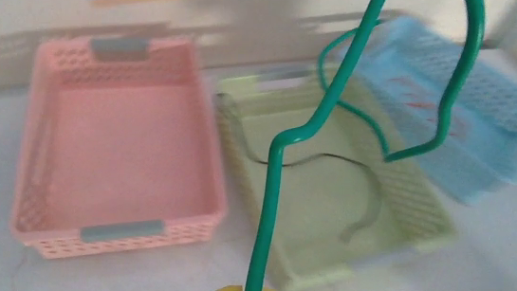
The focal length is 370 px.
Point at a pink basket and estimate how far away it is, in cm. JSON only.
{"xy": [120, 172], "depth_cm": 48.9}
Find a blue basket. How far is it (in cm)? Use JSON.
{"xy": [407, 65], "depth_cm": 69.4}
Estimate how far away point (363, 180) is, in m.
0.53
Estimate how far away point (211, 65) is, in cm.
65.1
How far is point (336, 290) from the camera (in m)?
0.44
